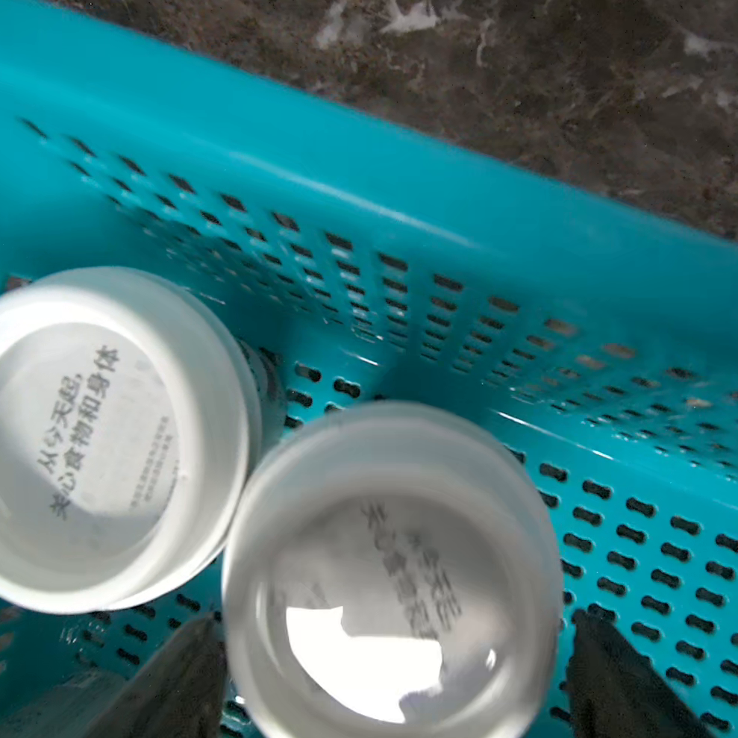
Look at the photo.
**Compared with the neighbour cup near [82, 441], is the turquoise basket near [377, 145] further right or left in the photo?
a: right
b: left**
a

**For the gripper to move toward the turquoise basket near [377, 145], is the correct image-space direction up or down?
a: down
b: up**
b

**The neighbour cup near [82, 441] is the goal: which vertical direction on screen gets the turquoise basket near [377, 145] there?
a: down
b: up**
a

